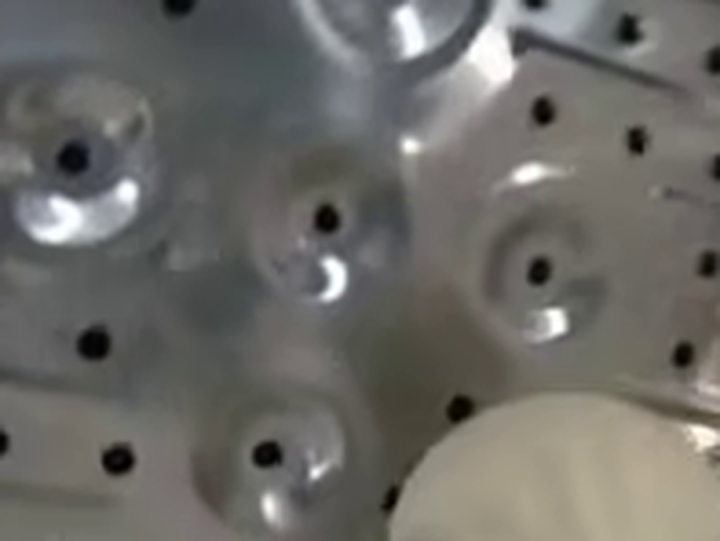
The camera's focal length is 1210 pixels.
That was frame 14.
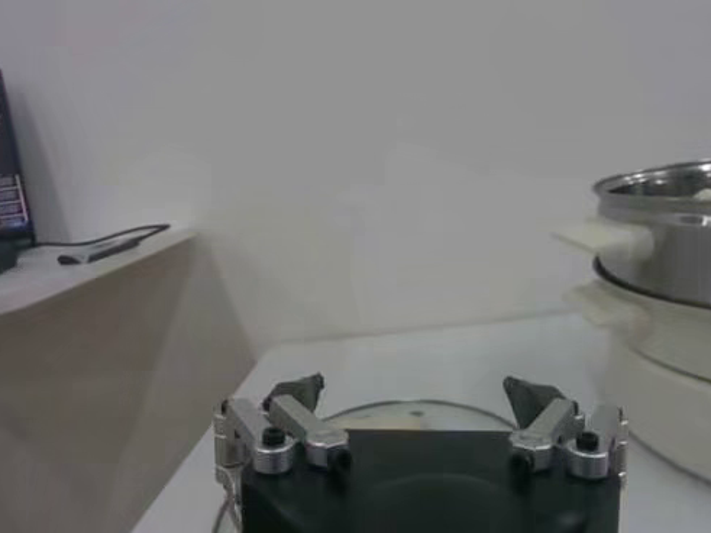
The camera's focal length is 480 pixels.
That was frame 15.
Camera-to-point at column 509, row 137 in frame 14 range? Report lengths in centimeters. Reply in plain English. It's about 26.2cm away.
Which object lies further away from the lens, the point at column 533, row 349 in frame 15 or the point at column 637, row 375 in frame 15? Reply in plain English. Looks like the point at column 533, row 349 in frame 15.
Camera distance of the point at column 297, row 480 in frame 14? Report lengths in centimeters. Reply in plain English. That's 26.1cm.
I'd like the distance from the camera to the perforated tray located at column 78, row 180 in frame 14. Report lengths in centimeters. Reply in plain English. Estimated at 23.8cm.
